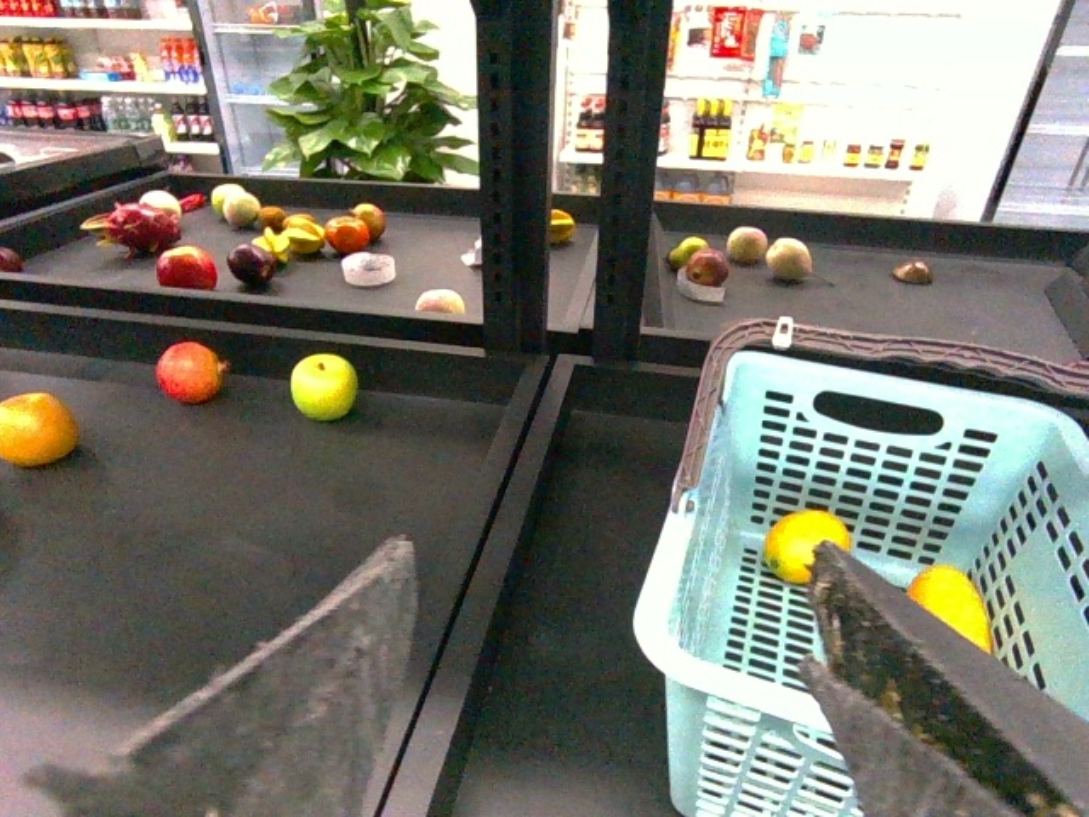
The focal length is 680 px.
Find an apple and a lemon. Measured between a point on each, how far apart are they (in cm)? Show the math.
Apple: at (324, 378), depth ≈ 86.1 cm
Lemon: at (792, 540), depth ≈ 62.3 cm
Offset in the image plane ≈ 53.2 cm
Depth offset = 86.1 - 62.3 = 23.8 cm
Straight-line distance = √(offset in the image plane² + depth offset²) = √(53.2² + 23.8²) = 58.3 cm
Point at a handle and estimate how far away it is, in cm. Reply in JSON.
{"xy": [1049, 382], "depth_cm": 40.1}
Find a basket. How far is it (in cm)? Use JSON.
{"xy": [962, 477], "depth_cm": 60.7}
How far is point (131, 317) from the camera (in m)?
0.990
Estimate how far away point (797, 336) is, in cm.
43.6
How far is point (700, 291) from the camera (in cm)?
122.4
